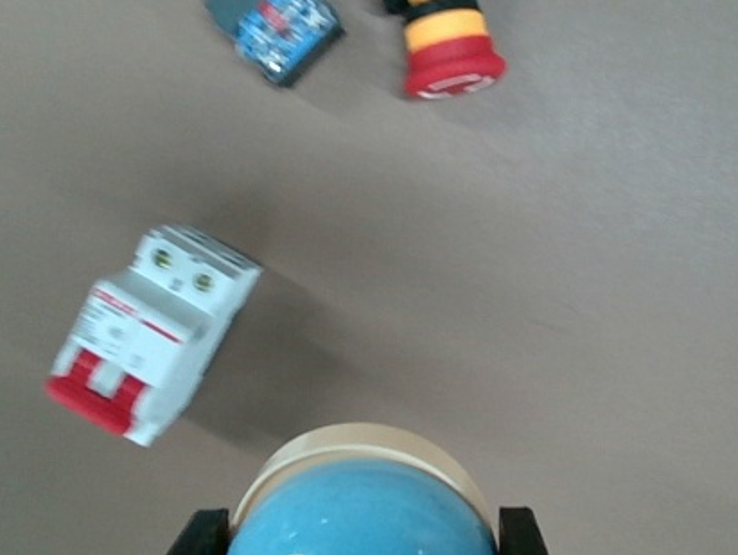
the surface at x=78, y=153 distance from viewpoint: 29.5 cm
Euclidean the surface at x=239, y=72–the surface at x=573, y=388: 18.9 cm
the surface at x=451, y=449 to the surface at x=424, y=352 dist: 4.5 cm
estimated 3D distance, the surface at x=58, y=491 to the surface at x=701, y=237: 30.4 cm
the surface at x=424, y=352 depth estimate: 29.3 cm
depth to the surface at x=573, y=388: 28.8 cm
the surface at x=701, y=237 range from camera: 27.1 cm
